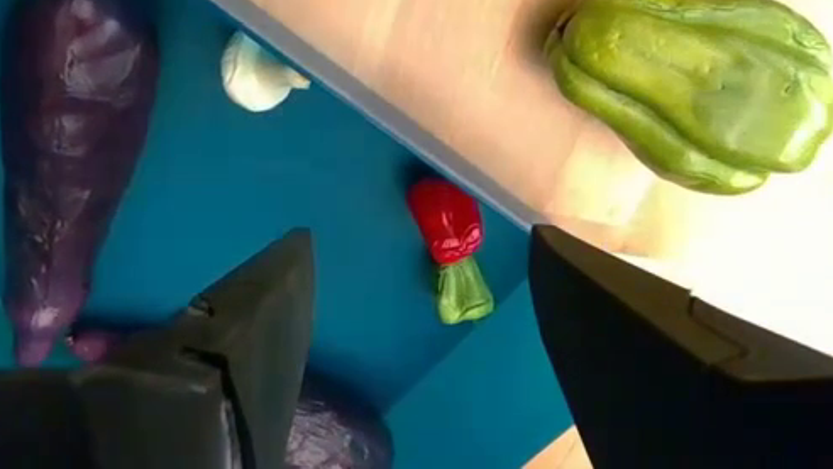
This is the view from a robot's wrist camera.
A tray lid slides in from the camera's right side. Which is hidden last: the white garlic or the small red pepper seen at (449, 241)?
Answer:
the white garlic
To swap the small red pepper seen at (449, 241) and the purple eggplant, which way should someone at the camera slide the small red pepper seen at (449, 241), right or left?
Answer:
left
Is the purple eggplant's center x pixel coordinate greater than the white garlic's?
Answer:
no
